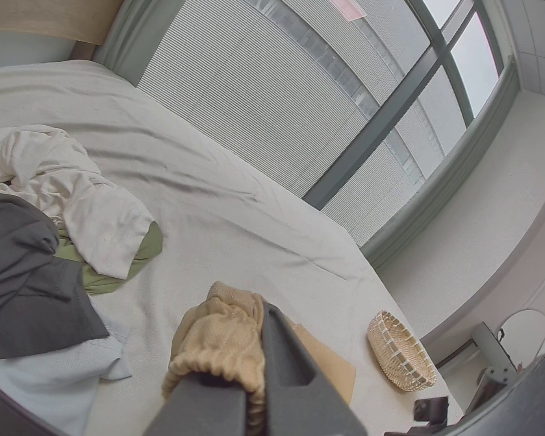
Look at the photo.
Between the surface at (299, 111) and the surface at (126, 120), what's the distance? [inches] Roughly 39 inches.
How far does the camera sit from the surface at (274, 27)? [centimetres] I'd estimate 87 centimetres.
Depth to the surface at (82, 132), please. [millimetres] Roughly 314 millimetres from the viewpoint.
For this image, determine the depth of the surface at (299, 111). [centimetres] I'd say 119 centimetres.
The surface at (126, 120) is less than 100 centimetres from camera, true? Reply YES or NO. YES
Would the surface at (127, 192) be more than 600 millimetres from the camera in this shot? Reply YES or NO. NO
